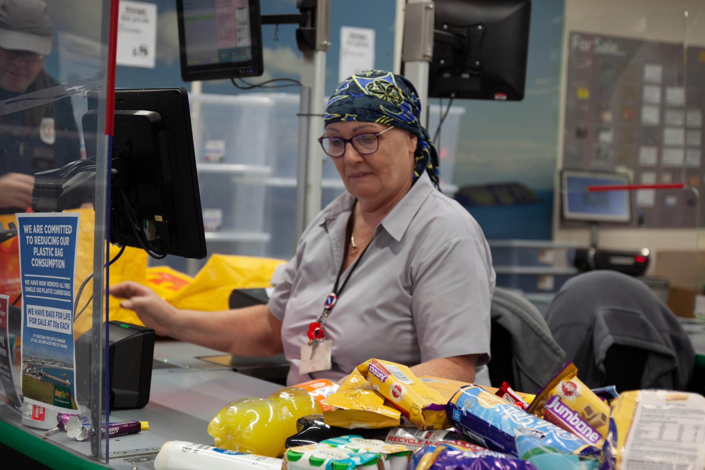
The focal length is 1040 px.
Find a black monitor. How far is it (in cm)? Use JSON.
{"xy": [139, 174], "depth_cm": 176.5}
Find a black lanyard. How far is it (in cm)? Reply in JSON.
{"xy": [337, 291], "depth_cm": 198.3}
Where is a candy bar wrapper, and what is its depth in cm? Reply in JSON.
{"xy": [505, 423], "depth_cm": 129.1}
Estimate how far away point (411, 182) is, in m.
2.045
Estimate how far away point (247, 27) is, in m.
2.474
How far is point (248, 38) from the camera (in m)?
2.485
